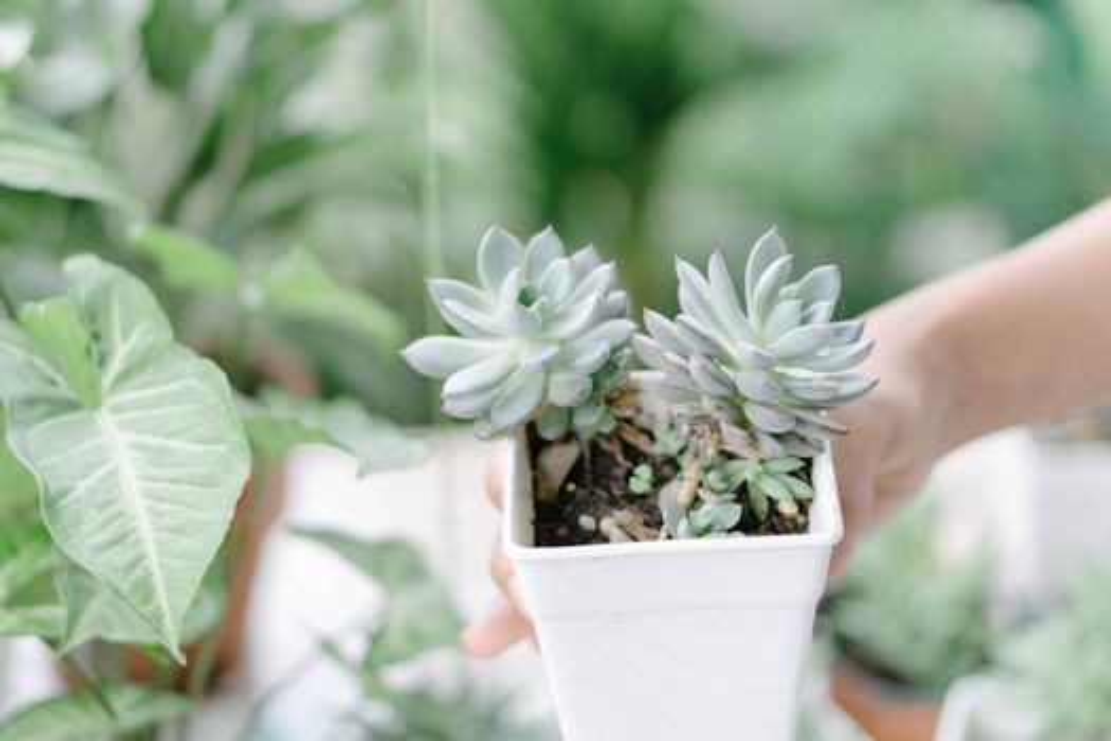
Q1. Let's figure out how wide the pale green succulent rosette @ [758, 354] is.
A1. 6.1 centimeters

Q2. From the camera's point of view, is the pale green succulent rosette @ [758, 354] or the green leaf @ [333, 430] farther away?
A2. the green leaf

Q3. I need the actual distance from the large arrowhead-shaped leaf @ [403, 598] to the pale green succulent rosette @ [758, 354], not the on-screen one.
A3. 30.5 centimeters

